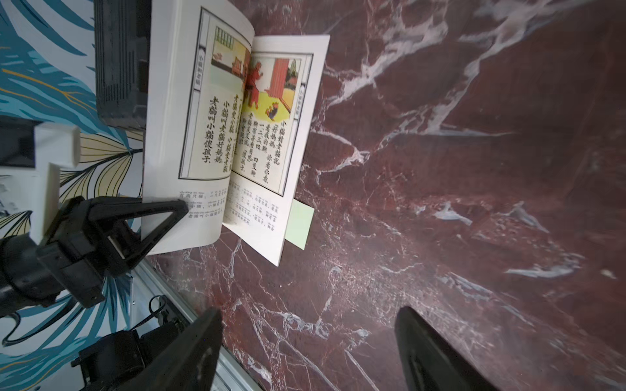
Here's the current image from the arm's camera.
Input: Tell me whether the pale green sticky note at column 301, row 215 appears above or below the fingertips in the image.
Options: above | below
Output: above
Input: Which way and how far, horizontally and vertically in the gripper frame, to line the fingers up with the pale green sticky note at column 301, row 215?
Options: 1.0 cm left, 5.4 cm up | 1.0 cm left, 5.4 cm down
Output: 1.0 cm left, 5.4 cm down
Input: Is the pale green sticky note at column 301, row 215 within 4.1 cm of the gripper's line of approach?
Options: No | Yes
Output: No
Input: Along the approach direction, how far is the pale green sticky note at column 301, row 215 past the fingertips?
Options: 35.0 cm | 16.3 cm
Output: 16.3 cm
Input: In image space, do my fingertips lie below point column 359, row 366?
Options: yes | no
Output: no
